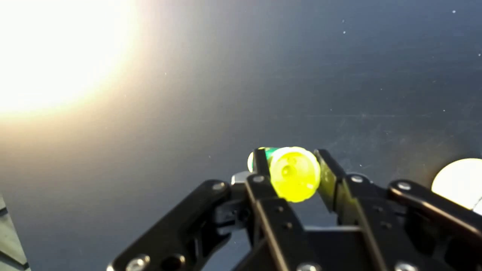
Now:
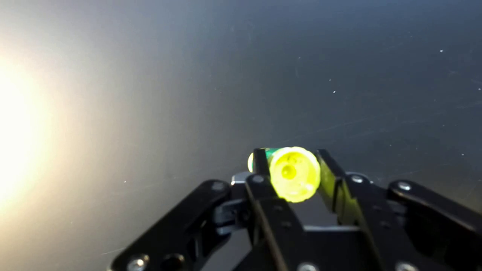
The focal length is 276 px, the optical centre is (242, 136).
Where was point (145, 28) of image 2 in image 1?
out of view
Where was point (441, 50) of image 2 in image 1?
[454, 11]
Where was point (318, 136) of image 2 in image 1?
[320, 68]
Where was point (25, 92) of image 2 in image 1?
out of view
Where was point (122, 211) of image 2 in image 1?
[160, 95]
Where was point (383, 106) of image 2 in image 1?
[384, 53]
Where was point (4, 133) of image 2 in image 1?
[85, 17]
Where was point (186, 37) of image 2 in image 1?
out of view
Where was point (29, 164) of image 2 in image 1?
[100, 45]
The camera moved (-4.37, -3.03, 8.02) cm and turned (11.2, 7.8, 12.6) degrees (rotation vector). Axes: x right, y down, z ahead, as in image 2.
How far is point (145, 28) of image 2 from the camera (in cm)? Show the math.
Match in image 1: out of view, so can't triangulate
Estimated depth ≈ 27.6 cm
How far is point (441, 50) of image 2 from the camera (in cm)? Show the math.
Match in image 1: (454, 11)
Lens distortion: small
Corrected for the turn = (454, 11) rotated by (-11.2, -7.8, -12.6) degrees = (366, 46)
Disparity in x = 366 - 441 = -75 px
Pixels from centre = 366 - 242 = 124 px
Depth = (focal length × move right - pixels from centre × move ahead) / disparity = (276 × (-4.37) - 124 × 8.02) / (-75) = (-1206.12 - 994.48) / (-75) = -2200.6 / (-75) = 29.3 cm
